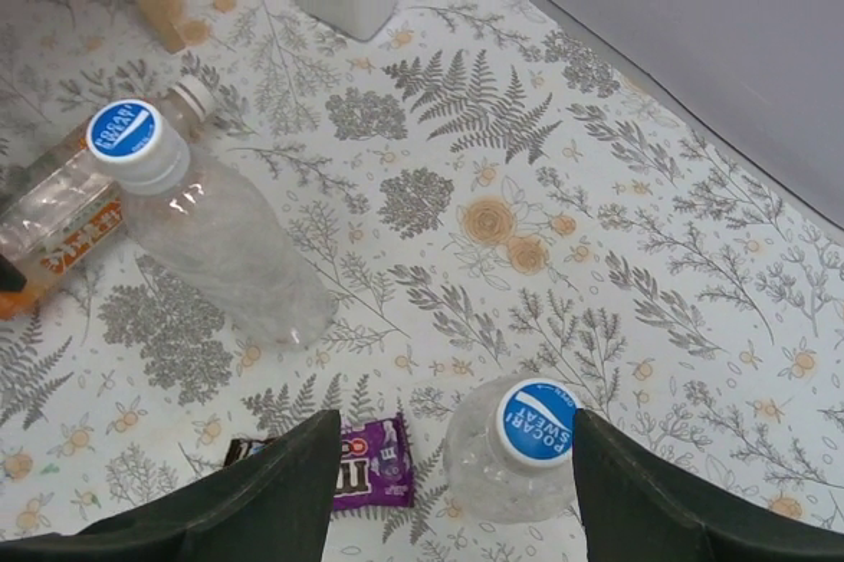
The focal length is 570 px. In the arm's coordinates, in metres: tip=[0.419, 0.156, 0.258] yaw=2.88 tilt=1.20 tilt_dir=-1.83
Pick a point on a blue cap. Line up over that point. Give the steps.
Blue cap: pixel (538, 408)
Spot straight below the gripper: (463, 494)
Offset right in the image ≈ 0.025 m
Offset up in the image ≈ 0.010 m
Image right, in the arm's axes = (cos(yaw), sin(yaw)) = (cos(2.88), sin(2.88)) = (-0.966, 0.259)
Image up, in the arm's axes = (-sin(yaw), cos(yaw)) = (-0.259, -0.966)
Move = offset right × image right + offset up × image up = 0.025 × (-0.966, 0.259) + 0.010 × (-0.259, -0.966) = (-0.027, -0.003) m
Goal = tip + move = (0.419, 0.156) + (-0.027, -0.003) = (0.392, 0.153) m
Distance to move = √((-0.027)² + (-0.003)²) = 0.027 m
Lined up before the move (within 0.02 m)? 0.027 ≥ 0.02, so no
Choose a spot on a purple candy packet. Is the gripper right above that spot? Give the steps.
Purple candy packet: pixel (375, 470)
Spot straight below the gripper: (463, 494)
Offset right in the image ≈ -0.057 m
Offset up in the image ≈ 0.014 m
Image right, in the arm's axes = (cos(yaw), sin(yaw)) = (cos(2.88), sin(2.88)) = (-0.966, 0.259)
Image up, in the arm's axes = (-sin(yaw), cos(yaw)) = (-0.259, -0.966)
Move = offset right × image right + offset up × image up = -0.057 × (-0.966, 0.259) + 0.014 × (-0.259, -0.966) = (0.051, -0.028) m
Goal = tip + move = (0.419, 0.156) + (0.051, -0.028) = (0.470, 0.128) m
Distance to move = √(0.051² + (-0.028)²) = 0.058 m
Lined up (within 0.02 m)? 0.058 ≥ 0.02, so no
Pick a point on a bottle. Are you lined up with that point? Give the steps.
Bottle: pixel (196, 214)
Spot straight below the gripper: (463, 494)
Offset right in the image ≈ -0.115 m
Offset up in the image ≈ 0.106 m
Image right, in the arm's axes = (cos(yaw), sin(yaw)) = (cos(2.88), sin(2.88)) = (-0.966, 0.259)
Image up, in the arm's axes = (-sin(yaw), cos(yaw)) = (-0.259, -0.966)
Move = offset right × image right + offset up × image up = -0.115 × (-0.966, 0.259) + 0.106 × (-0.259, -0.966) = (0.084, -0.132) m
Goal = tip + move = (0.419, 0.156) + (0.084, -0.132) = (0.503, 0.024) m
Distance to move = √(0.084² + (-0.132)²) = 0.156 m
Lined up (within 0.02 m)? 0.156 ≥ 0.02, so no
